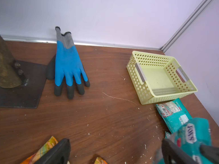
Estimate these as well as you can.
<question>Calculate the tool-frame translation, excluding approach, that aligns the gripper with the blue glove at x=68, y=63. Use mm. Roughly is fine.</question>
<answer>158 to the left, 6 up</answer>
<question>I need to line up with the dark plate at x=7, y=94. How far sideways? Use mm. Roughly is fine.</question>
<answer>272 to the left</answer>
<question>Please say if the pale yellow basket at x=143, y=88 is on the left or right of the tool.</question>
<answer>right</answer>
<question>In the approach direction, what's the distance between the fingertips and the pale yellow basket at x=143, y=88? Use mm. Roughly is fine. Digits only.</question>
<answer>254</answer>
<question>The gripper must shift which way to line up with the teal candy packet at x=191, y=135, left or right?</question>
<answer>right</answer>
